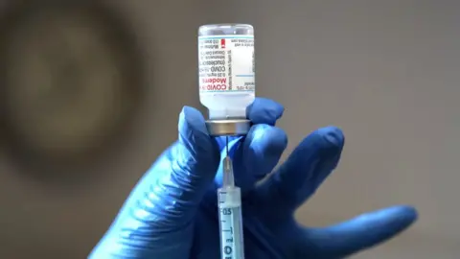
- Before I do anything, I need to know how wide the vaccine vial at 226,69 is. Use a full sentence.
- Width-wise, the vaccine vial at 226,69 comes in at 2.4 cm.
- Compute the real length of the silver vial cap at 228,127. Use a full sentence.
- The maximum extent of the silver vial cap at 228,127 is roughly 2.0 cm.
